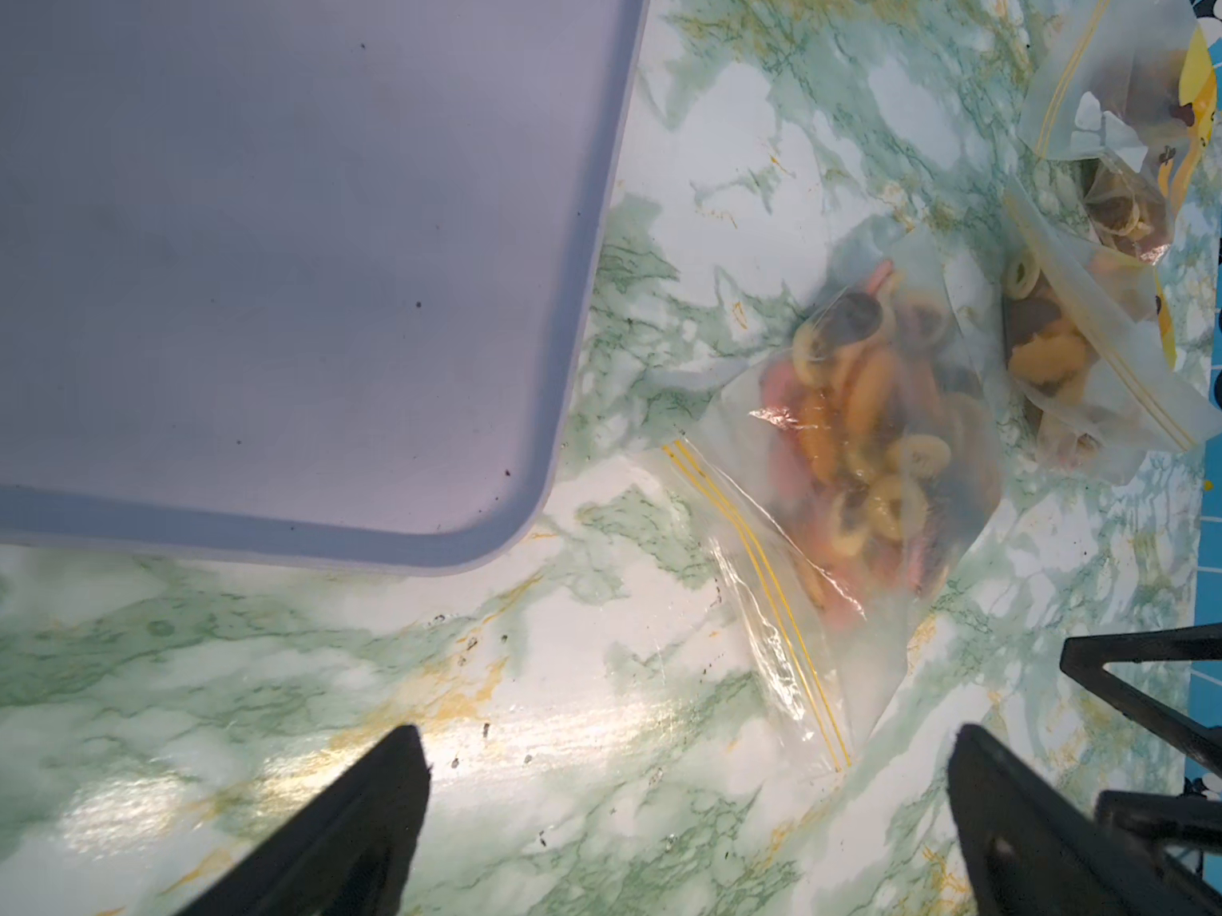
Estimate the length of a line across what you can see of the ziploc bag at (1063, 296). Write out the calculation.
Real size ≈ 17.4 cm
Opposite edges: (1008, 187), (1142, 454)
Apparent size = sqrt((1142 - 1008)^2 + (454 - 187)^2) = 299 px
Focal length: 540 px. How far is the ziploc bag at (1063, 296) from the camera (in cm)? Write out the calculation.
Depth = focal length * real size / apparent size = 540 * 17.4 / 299 = 31.4 cm
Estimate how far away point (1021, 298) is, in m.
0.353
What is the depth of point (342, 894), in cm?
8.0
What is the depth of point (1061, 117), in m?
0.384
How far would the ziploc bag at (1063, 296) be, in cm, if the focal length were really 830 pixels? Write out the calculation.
Depth = focal length * real size / apparent size = 830 * 17.4 / 299 = 48.3 cm
